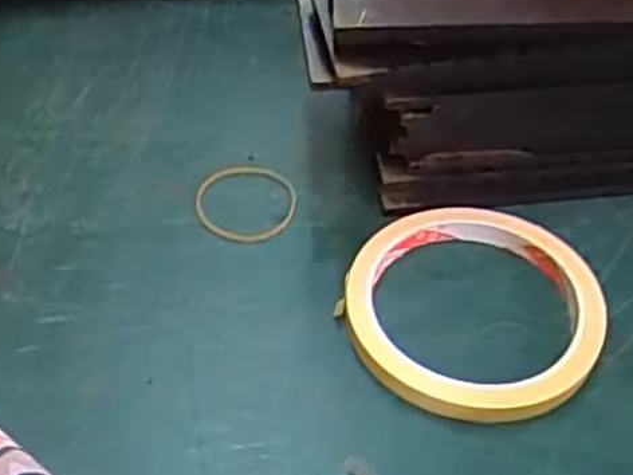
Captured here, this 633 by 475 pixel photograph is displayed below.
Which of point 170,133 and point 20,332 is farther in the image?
point 170,133

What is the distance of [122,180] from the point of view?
0.379m

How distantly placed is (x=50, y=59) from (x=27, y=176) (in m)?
0.093

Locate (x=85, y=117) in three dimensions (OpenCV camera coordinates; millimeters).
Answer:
(-114, -59, 408)

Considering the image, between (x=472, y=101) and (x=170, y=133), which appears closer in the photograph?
(x=472, y=101)

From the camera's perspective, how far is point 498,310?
1.119ft

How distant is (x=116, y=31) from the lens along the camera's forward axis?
466mm

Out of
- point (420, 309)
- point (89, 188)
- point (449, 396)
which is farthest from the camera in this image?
point (89, 188)

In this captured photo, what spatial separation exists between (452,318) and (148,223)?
0.134m

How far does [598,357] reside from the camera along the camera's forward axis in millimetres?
321

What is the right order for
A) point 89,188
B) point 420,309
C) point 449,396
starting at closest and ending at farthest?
point 449,396 < point 420,309 < point 89,188

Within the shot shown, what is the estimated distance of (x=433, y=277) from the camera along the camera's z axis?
0.352 meters

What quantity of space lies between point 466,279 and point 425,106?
0.234ft

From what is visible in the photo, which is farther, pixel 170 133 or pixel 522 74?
pixel 170 133

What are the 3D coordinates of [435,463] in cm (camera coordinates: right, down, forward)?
(4.0, 7.8, 29.4)

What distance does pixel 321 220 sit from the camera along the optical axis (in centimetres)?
36.7

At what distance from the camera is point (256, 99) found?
0.421 metres

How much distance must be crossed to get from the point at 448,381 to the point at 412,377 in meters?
0.012

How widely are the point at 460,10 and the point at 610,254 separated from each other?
0.120 m

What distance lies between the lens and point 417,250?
1.176 ft

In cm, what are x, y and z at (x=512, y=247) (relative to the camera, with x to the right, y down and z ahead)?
(7.9, 0.5, 35.8)

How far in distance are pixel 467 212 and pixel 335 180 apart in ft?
0.197

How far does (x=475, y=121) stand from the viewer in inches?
14.19
